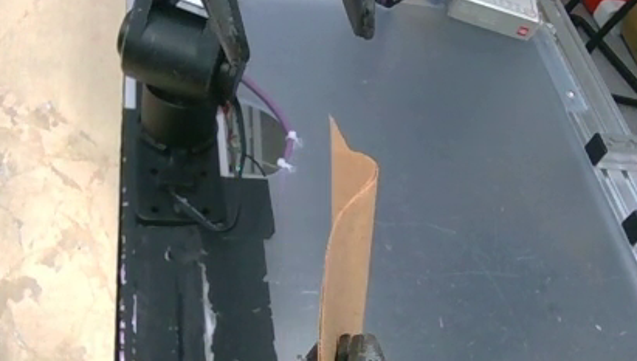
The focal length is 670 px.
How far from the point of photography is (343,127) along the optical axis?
2.215ft

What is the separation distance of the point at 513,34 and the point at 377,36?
20.1cm

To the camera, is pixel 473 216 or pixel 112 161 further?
pixel 473 216

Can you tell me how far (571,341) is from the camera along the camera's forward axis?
57.2 cm

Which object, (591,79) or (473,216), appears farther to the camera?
(591,79)

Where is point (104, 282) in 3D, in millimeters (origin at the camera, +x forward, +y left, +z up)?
(510, 158, -77)

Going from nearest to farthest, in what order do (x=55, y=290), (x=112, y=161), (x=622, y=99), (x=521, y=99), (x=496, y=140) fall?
(x=55, y=290) < (x=112, y=161) < (x=496, y=140) < (x=521, y=99) < (x=622, y=99)

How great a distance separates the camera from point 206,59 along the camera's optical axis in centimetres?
49.6

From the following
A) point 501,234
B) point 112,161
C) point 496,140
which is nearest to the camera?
point 112,161

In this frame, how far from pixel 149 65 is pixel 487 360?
0.351m

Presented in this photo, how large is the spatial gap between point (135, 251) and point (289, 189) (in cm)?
14.6

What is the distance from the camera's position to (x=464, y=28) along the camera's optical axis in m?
0.851

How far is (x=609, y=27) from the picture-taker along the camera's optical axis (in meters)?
2.300

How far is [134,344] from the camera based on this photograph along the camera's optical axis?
48.0cm

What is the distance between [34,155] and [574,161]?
0.548m

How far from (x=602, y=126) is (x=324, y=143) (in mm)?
368

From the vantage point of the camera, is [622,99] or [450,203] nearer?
[450,203]

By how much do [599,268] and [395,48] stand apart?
0.339 m

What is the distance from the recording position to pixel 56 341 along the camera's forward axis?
472 mm

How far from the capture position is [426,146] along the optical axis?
2.263 ft

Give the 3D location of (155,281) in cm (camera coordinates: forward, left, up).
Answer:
(51.6, 12.2, -7.7)

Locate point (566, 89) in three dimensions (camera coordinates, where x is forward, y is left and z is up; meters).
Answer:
(0.828, -0.315, 0.116)

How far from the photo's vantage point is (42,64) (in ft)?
2.093
